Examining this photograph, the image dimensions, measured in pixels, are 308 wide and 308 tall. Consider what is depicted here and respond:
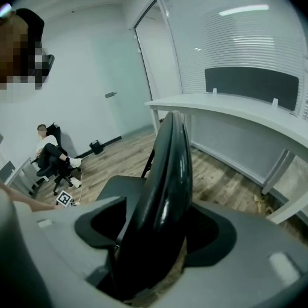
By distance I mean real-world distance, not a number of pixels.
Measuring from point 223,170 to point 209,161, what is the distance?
0.678 feet

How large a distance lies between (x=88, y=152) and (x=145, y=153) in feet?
4.595

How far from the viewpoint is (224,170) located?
35.00 inches

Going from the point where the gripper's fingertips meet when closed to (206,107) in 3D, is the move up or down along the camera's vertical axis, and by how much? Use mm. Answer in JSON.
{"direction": "up", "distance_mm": 246}

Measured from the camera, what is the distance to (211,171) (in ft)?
3.057

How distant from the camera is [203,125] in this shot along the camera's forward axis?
1.022 metres

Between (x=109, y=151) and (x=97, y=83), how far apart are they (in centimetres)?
134.9

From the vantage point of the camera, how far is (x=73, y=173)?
1.417 meters

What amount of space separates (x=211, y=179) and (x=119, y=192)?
882 millimetres

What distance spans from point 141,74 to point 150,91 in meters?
0.372

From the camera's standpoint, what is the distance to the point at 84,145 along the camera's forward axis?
169.7 cm

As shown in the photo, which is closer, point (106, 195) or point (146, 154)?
point (106, 195)

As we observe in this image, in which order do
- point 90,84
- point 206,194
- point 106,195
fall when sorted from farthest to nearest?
point 90,84 → point 206,194 → point 106,195

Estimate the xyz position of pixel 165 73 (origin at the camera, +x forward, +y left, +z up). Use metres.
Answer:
(1.650, -0.259, 1.839)

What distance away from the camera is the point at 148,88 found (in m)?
1.628

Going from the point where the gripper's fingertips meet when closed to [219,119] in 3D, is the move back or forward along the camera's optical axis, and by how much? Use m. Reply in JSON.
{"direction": "forward", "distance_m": 0.197}

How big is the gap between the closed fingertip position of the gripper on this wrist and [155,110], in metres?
0.835

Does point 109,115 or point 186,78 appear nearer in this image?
point 186,78

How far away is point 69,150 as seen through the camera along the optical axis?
1.555 metres

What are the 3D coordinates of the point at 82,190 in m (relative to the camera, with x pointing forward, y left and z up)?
(1.053, 1.029, -0.518)

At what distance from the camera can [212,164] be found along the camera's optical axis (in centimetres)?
99.7

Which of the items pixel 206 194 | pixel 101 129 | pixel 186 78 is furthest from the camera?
pixel 101 129

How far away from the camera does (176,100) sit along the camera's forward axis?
23.12 inches

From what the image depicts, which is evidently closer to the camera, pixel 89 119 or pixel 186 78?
pixel 186 78

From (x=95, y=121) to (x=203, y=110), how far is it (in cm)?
192.2

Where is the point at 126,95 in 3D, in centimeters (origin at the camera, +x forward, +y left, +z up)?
(153.4, 52.6, 113.8)

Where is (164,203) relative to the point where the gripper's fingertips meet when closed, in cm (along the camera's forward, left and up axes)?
(-3.4, -1.8, 1.1)
